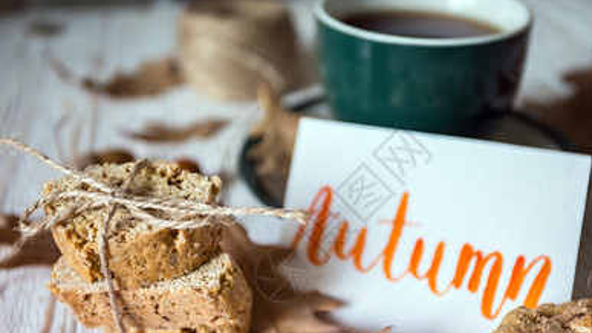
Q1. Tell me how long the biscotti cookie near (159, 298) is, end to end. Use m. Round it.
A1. 0.06 metres

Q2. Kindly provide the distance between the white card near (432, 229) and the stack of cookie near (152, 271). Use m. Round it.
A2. 0.10 metres

